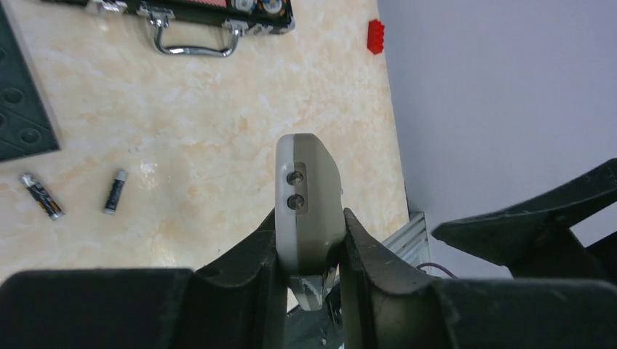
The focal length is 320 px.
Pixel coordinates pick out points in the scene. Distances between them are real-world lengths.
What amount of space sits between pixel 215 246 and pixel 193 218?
45 mm

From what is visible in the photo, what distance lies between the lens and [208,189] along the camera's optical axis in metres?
0.376

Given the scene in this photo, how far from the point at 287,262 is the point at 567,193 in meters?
0.203

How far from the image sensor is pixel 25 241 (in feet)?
0.832

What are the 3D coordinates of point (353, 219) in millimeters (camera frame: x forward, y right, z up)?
(124, 16, -18)

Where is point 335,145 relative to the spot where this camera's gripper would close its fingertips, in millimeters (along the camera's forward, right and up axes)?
(414, 38, 72)

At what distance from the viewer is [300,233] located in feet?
0.307

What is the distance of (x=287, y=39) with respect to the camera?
487 millimetres

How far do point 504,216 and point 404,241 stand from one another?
1.819 ft

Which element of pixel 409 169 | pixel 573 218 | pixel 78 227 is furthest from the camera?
pixel 409 169

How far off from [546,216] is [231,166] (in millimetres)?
327

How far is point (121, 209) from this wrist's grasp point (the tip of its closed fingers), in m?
0.246

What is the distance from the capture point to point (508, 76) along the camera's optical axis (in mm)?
626

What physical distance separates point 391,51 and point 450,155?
0.291m

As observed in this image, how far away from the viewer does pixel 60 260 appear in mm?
269

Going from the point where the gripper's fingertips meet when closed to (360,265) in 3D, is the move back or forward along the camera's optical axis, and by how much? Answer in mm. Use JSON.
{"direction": "back", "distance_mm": 67}

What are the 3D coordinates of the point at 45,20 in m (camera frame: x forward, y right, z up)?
(0.270, -0.232, 0.133)

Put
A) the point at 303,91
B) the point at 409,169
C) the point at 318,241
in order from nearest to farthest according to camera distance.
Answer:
the point at 318,241
the point at 303,91
the point at 409,169

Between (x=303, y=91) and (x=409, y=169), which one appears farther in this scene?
(x=409, y=169)

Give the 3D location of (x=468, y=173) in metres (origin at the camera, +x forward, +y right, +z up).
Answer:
(0.716, 0.355, 0.003)

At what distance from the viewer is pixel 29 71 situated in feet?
0.828

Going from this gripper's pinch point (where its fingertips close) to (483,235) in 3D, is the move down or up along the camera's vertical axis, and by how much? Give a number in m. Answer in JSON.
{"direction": "down", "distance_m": 0.022}

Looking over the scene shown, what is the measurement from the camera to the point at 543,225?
0.671 ft

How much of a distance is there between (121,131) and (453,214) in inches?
27.91

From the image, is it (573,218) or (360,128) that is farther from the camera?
(360,128)

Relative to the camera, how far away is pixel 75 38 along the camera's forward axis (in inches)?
11.20

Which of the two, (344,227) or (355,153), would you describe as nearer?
(344,227)
